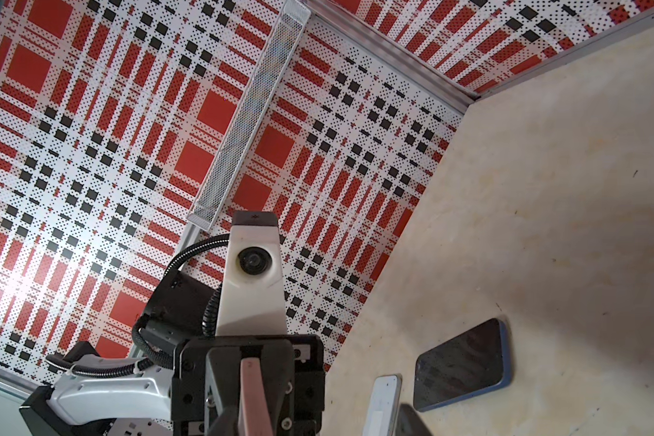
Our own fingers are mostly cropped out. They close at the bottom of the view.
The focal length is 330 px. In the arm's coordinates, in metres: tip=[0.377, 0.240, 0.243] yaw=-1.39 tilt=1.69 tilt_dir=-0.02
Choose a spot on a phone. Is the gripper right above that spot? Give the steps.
Phone: at (465, 368)
Where the gripper would land: below the image
Error right in the image ~ -0.034 m
Error up in the image ~ 0.241 m
Image right, in the arm's axes = (cos(yaw), sin(yaw)) = (cos(-1.39), sin(-1.39)) = (0.180, -0.984)
Image up, in the arm's axes = (-sin(yaw), cos(yaw)) = (0.984, 0.180)
Move = error right * image right + error up * image up = -0.034 * (0.180, -0.984) + 0.241 * (0.984, 0.180) = (0.231, 0.077) m
Target = tip + move = (0.377, 0.240) + (0.231, 0.077) = (0.608, 0.317) m
Distance to move = sqrt(0.231**2 + 0.077**2) = 0.243 m
Lined up (within 0.02 m)? 0.243 >= 0.02, so no
